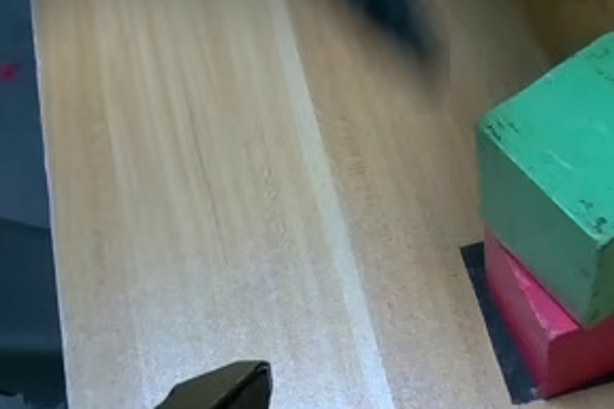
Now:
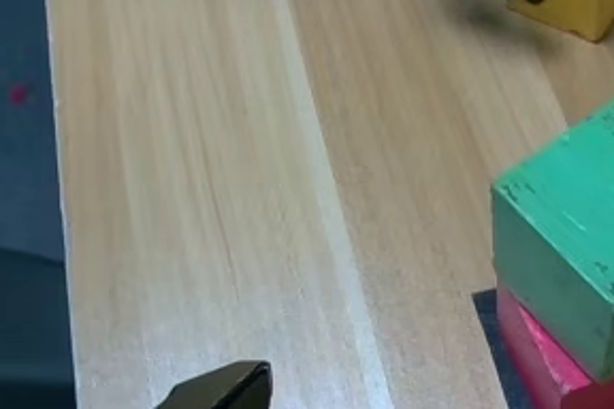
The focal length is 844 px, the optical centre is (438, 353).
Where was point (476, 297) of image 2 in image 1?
[464, 250]
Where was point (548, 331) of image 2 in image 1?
[535, 276]
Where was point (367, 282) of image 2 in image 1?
[354, 236]
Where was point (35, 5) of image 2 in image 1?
out of view
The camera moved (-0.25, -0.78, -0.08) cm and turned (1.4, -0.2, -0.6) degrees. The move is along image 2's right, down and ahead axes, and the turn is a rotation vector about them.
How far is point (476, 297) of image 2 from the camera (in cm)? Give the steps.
Same point in image 1: (464, 250)
Lens distortion: small
Without the rotation = (464, 250) rotated by (-1.4, 0.2, 0.6) degrees = (468, 271)
Parallax in y = 271 - 297 = -26 px
Pixels from centre = 271 - 353 = -82 px
Depth = (focal length * move down - pixels from centre * move ahead) / parallax = (844 * (-0.78) - (-82) * (-0.08)) / (-26) = (-658.32 - 6.56) / (-26) = -664.88 / (-26) = 25.6 cm
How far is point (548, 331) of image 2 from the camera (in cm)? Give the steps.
Same point in image 1: (535, 276)
Lens distortion: small
Without the rotation = (535, 276) rotated by (-1.4, 0.2, 0.6) degrees = (538, 298)
Parallax in y = 298 - 331 = -33 px
Pixels from centre = 298 - 353 = -55 px
Depth = (focal length * move down - pixels from centre * move ahead) / parallax = (844 * (-0.78) - (-55) * (-0.08)) / (-33) = (-658.32 - 4.4) / (-33) = -662.72 / (-33) = 20.1 cm
